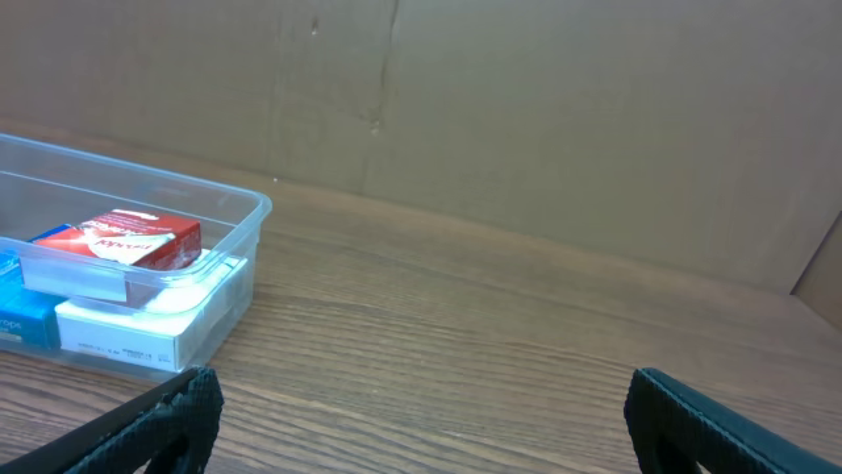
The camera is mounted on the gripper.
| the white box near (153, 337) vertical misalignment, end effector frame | Down: 10.2 cm |
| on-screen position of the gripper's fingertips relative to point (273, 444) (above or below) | Above |
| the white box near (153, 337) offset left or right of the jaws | Left: 17.0 cm |
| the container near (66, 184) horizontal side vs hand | Left |
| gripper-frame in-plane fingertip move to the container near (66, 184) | Left: 30.8 cm, down: 4.2 cm |
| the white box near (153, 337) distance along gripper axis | 14.7 cm |
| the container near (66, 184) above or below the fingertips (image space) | Above |
